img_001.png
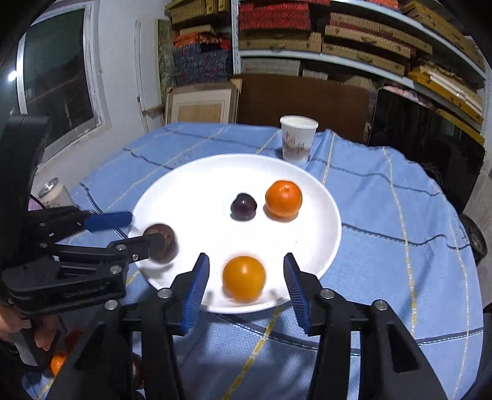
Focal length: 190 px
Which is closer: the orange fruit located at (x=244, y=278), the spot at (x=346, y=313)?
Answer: the spot at (x=346, y=313)
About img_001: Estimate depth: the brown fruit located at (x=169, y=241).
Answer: 17.7 centimeters
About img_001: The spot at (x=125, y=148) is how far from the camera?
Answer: 43.8 centimeters
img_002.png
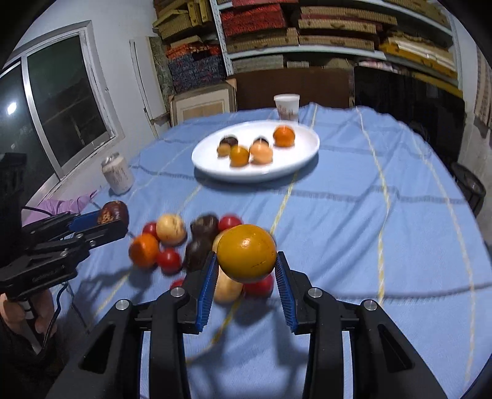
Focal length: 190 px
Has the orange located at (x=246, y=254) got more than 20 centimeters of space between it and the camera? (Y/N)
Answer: N
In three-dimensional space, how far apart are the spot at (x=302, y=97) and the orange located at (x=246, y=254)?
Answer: 135.4 centimeters
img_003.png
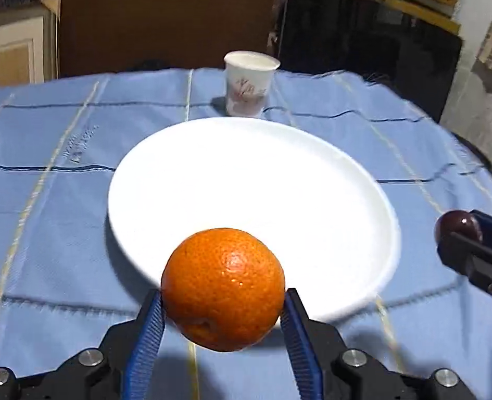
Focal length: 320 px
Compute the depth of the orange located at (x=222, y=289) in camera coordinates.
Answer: 9.7 centimeters
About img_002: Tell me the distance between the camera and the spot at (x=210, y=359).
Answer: 12.9 centimeters
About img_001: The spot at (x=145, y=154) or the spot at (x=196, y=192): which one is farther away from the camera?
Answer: the spot at (x=145, y=154)
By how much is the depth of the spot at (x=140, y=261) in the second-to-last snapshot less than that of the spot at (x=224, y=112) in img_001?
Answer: 95.6 centimeters
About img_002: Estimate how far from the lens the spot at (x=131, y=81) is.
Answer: 104.1 centimeters
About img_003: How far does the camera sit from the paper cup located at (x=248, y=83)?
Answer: 40.1 centimeters
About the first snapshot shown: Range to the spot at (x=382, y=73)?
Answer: 67.5 centimeters
